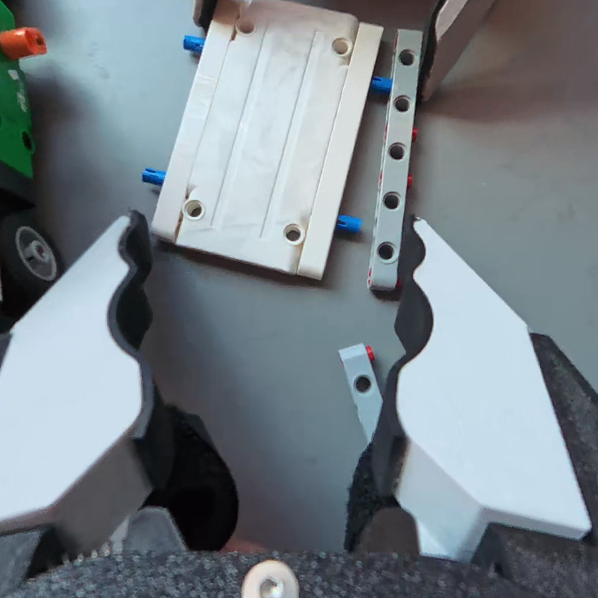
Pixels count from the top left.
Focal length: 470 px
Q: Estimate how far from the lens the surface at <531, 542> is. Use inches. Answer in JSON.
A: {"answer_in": 2.4}
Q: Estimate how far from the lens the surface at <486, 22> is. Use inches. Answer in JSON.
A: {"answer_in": 6.2}
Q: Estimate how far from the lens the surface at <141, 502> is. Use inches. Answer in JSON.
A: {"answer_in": 2.9}
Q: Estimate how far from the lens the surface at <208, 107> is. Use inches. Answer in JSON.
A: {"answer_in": 5.8}
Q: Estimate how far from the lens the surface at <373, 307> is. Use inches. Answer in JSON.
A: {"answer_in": 5.9}
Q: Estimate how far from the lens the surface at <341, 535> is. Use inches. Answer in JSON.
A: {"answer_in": 5.7}
